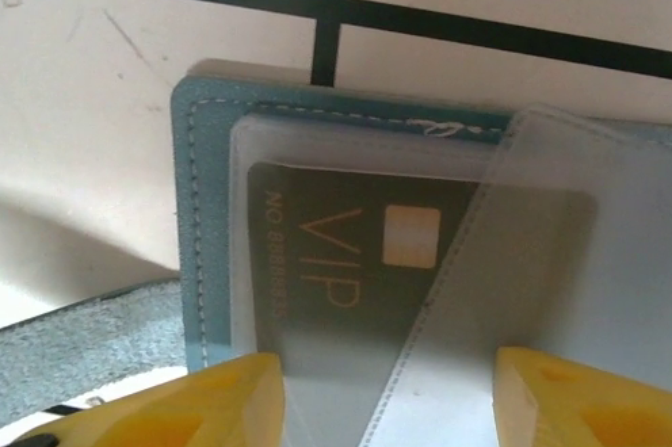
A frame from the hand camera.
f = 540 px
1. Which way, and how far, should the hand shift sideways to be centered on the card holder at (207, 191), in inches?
Left: 1.2 inches.
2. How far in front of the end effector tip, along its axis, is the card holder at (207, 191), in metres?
0.012 metres.
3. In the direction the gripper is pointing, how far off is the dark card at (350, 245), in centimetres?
0.8 centimetres.
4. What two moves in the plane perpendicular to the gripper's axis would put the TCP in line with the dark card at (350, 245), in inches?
Left: 0.3 inches / up: 0.9 inches.
